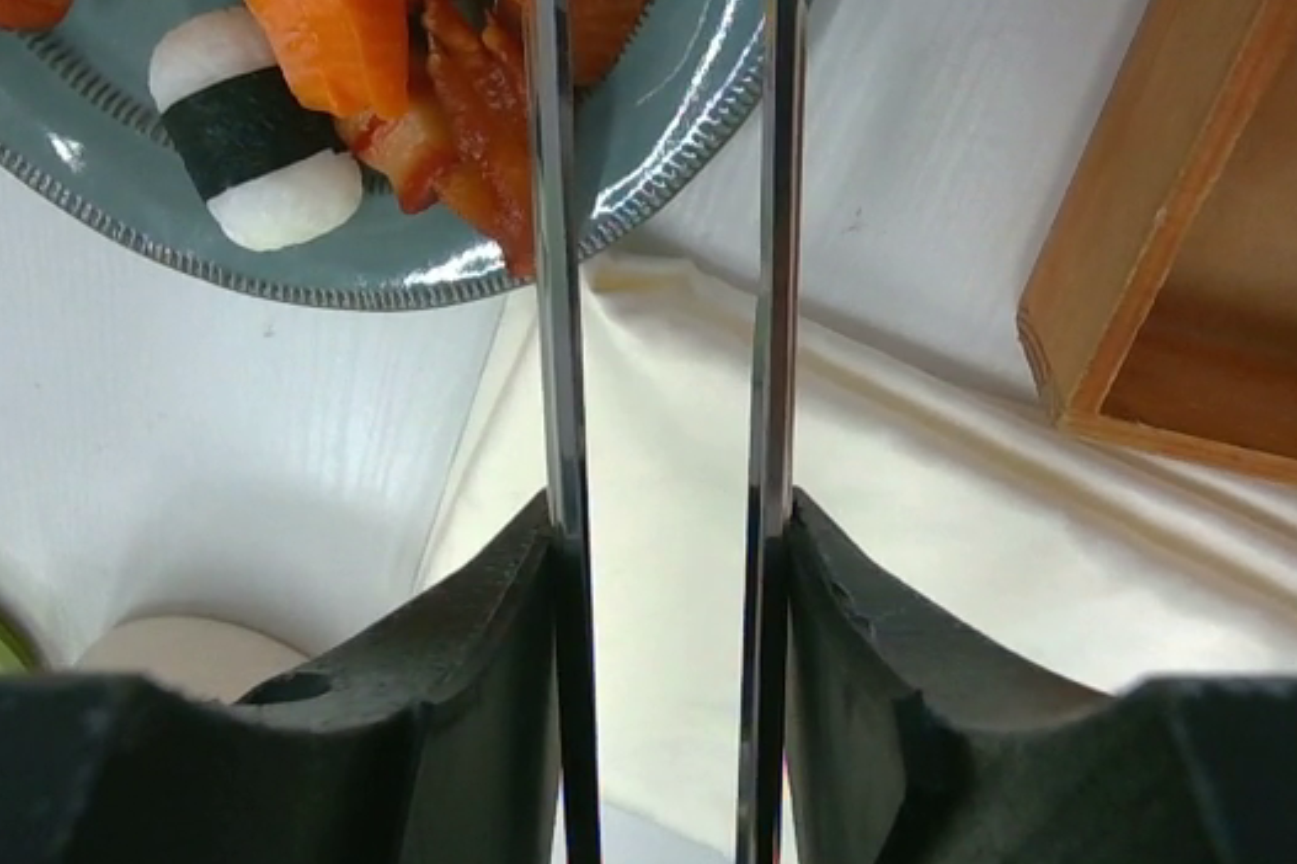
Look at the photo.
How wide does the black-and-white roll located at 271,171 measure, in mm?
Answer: 26 mm
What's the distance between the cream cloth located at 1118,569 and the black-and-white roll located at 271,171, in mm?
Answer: Looks like 218 mm.
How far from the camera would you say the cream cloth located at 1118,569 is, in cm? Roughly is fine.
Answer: 24 cm or so.
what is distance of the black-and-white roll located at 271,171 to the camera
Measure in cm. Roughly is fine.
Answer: About 19 cm from the camera.
